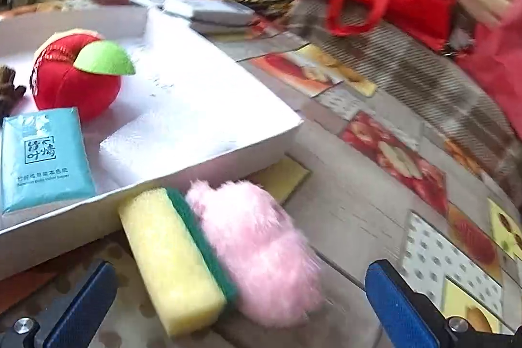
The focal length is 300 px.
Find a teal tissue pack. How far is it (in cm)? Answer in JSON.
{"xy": [45, 165], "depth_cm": 12.3}
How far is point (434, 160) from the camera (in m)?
0.372
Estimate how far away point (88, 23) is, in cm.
27.1
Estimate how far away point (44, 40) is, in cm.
24.3
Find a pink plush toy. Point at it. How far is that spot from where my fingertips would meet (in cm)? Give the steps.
Where the fingertips would meet: at (243, 257), depth ≈ 12.9 cm
Pink plush toy: at (269, 261), depth ≈ 11.1 cm
Forward = object depth - fingertip depth = 11.1 - 12.9 = -1.8 cm
Right of the fingertips ≈ 1.0 cm
Down from the fingertips ≈ -0.4 cm
Total distance = sqrt(forward^2 + right^2 + down^2) = sqrt((-1.8)^2 + 1.0^2 + (-0.4)^2) = 2.1 cm
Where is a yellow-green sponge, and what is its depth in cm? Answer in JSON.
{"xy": [184, 289], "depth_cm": 10.0}
